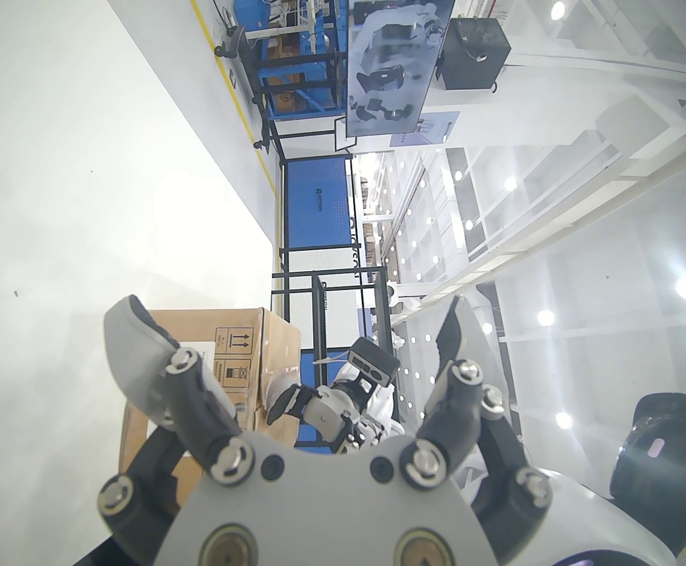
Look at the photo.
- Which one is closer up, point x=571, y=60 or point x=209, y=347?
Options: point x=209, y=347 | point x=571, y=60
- point x=209, y=347
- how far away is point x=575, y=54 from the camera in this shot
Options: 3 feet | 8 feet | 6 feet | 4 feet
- 8 feet
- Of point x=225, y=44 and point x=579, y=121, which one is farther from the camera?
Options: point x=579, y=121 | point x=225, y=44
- point x=579, y=121
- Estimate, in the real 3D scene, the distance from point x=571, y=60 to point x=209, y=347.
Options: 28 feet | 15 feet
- 15 feet
